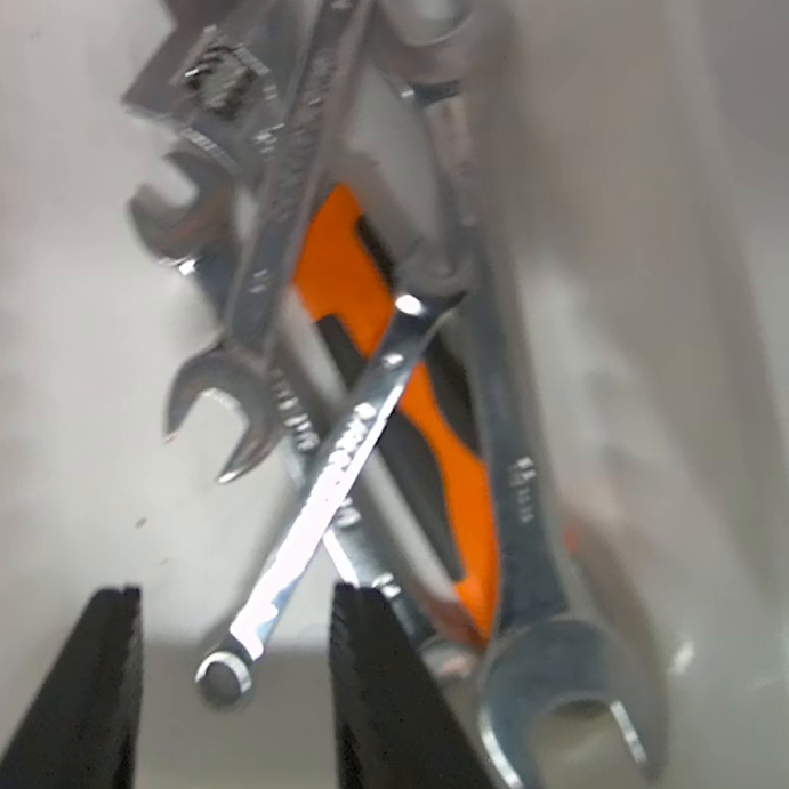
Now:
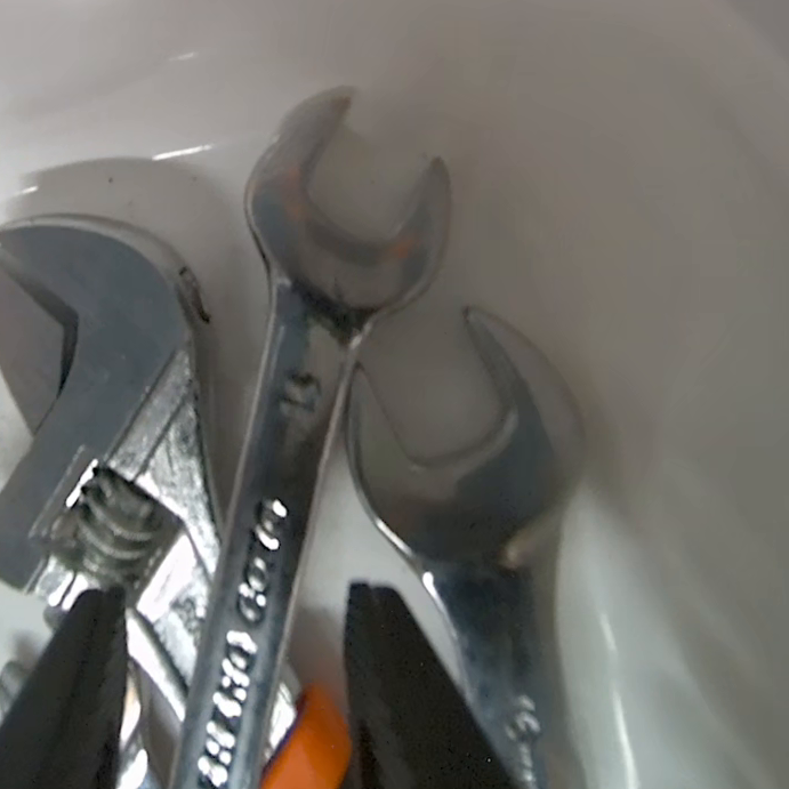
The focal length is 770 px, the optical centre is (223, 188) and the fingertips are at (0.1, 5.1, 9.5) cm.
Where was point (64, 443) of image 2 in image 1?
[197, 25]
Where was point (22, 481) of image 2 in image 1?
[166, 51]
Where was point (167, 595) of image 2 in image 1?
[253, 122]
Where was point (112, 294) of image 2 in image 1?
out of view
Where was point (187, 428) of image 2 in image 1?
[273, 21]
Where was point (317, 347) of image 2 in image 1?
out of view
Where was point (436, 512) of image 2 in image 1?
[414, 66]
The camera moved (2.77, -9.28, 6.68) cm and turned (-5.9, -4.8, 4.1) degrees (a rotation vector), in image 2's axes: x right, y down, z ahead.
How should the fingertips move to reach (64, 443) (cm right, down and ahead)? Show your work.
In image 1: (197, 25)
Lens distortion: small
With the camera's turn undone = (197, 25) rotated by (5.9, 4.8, -4.1) degrees = (247, -60)
Disparity in y = -60 - 443 = -503 px
Pixels from centre = -60 - 188 = -248 px
Depth = (focal length × move down - pixels from centre × move ahead) / disparity = (770 × (-9.28) - (-248) × 6.68) / (-503) = (-7145.6 - (-1656.64)) / (-503) = -5488.96 / (-503) = 10.9 cm
Right of the camera ≈ -2.3 cm
Down from the camera ≈ 3.4 cm
From the fingertips = (right, down, depth) - fingertips = (-2.3, 3.4, 10.9) - (0.1, 5.1, 9.5) = (-2.4, -1.7, 1.4) cm
Between the fingers? no
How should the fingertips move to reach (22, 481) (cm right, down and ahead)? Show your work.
In image 1: (166, 51)
Lens distortion: small
With the camera's turn undone = (166, 51) rotated by (5.9, 4.8, -4.1) degrees = (217, -30)
Disparity in y = -30 - 481 = -511 px
Pixels from centre = -30 - 188 = -218 px
Depth = (focal length × move down - pixels from centre × move ahead) / disparity = (770 × (-9.28) - (-218) × 6.68) / (-511) = (-7145.6 - (-1456.24)) / (-511) = -5689.36 / (-511) = 11.1 cm
Right of the camera ≈ -2.9 cm
Down from the camera ≈ 3.9 cm
From the fingertips = (right, down, depth) - fingertips = (-2.9, 3.9, 11.1) - (0.1, 5.1, 9.5) = (-3.0, -1.2, 1.6) cm
Between the fingers? no
